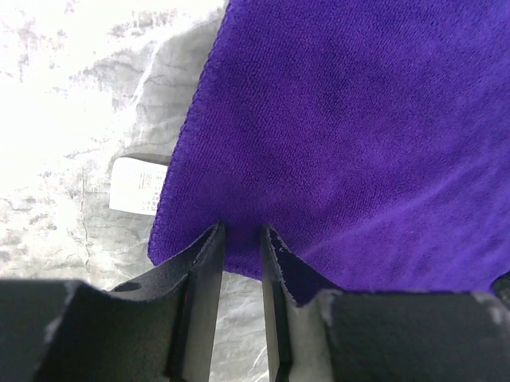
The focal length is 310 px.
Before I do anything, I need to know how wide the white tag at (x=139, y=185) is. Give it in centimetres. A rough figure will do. Somewhere near 2 centimetres.
